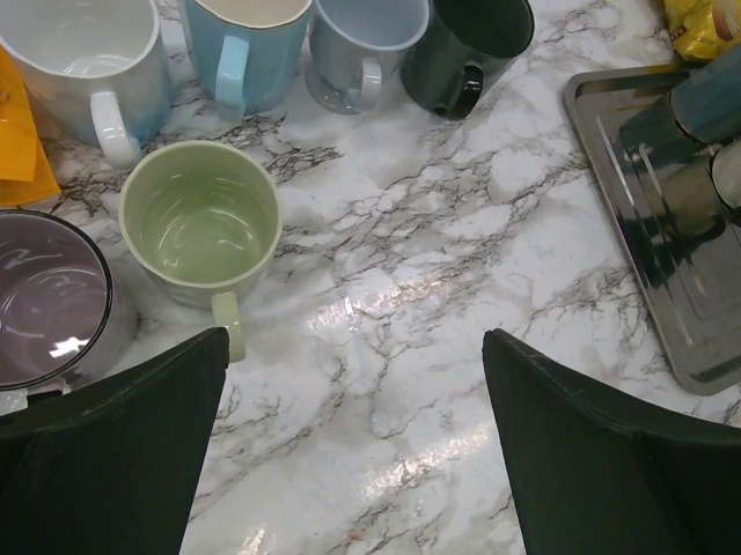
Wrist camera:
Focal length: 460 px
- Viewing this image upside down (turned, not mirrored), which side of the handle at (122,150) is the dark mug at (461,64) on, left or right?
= left
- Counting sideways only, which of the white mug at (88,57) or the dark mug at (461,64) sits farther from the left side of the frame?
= the dark mug
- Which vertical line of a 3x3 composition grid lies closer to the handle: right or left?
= left
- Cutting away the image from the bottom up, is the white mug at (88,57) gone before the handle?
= no
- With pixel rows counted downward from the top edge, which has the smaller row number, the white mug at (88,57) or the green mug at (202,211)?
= the white mug
